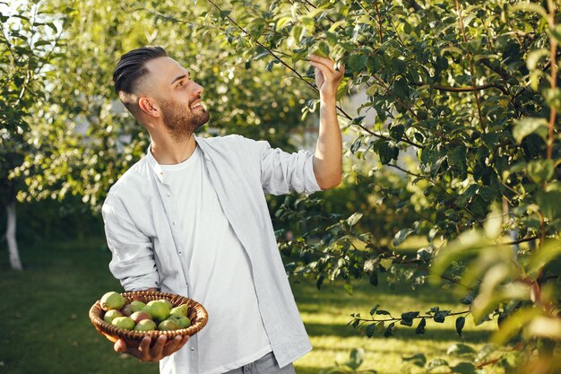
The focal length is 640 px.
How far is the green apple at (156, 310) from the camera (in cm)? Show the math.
Opposite edges: (143, 310), (170, 310)
Actual size ~ 9.6 cm
Apparent size = 170 - 143 = 27 px
Depth = focal length * actual size / apparent size = 640 * 9.6 / 27 = 227.6 cm
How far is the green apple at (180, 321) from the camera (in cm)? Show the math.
Opposite edges: (171, 315), (188, 327)
Actual size ~ 6.9 cm
Apparent size = sqrt((188 - 171)**2 + (327 - 315)**2) = 21 px
Depth = focal length * actual size / apparent size = 640 * 6.9 / 21 = 210.3 cm
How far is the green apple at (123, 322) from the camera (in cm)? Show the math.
Opposite edges: (113, 319), (135, 325)
Actual size ~ 7.7 cm
Apparent size = sqrt((135 - 113)**2 + (325 - 319)**2) = 23 px
Depth = focal length * actual size / apparent size = 640 * 7.7 / 23 = 214.3 cm
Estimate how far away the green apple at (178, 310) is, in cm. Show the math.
Opposite edges: (170, 310), (188, 310)
Actual size ~ 6.1 cm
Apparent size = 188 - 170 = 18 px
Depth = focal length * actual size / apparent size = 640 * 6.1 / 18 = 216.9 cm
